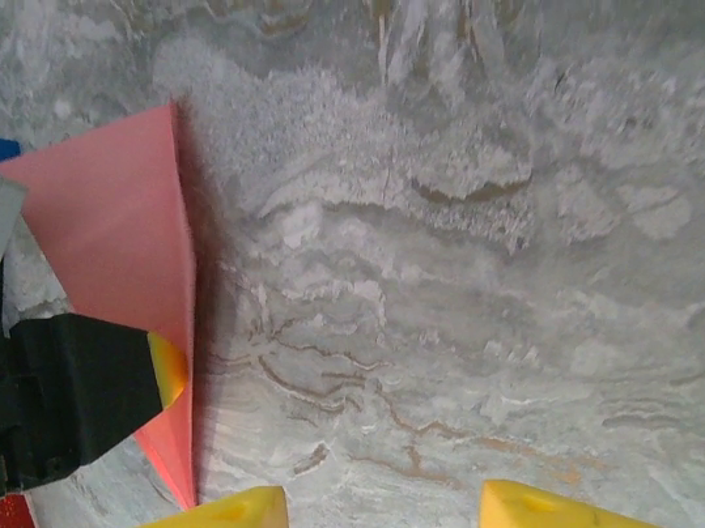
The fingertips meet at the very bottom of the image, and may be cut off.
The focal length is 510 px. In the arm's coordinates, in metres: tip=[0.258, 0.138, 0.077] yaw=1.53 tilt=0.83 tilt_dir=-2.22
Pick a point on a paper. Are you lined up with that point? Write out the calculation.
Paper: pixel (105, 205)
Going straight down, the gripper lands at: (537, 439)
Offset right in the image ≈ -0.235 m
Offset up in the image ≈ 0.097 m
Image right, in the arm's axes = (cos(yaw), sin(yaw)) = (cos(1.53), sin(1.53)) = (0.041, 0.999)
Image up, in the arm's axes = (-sin(yaw), cos(yaw)) = (-0.999, 0.041)
Move = offset right × image right + offset up × image up = -0.235 × (0.041, 0.999) + 0.097 × (-0.999, 0.041) = (-0.107, -0.231) m
New position = tip + move = (0.258, 0.138) + (-0.107, -0.231) = (0.151, -0.093) m
Length of the move = √((-0.107)² + (-0.231)²) = 0.255 m
Lined up (within 0.02 m)? 0.255 ≥ 0.02, so no
